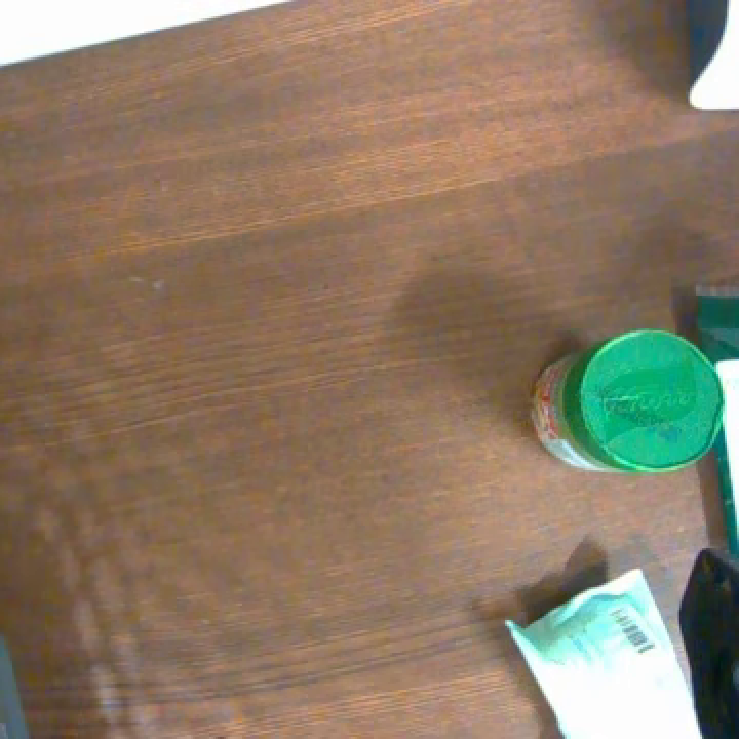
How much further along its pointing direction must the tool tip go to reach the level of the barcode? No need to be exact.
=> Approximately 17 cm.
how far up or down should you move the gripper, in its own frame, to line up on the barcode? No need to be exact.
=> Down: 20 cm.
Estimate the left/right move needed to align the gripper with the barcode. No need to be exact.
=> Right: 17 cm.
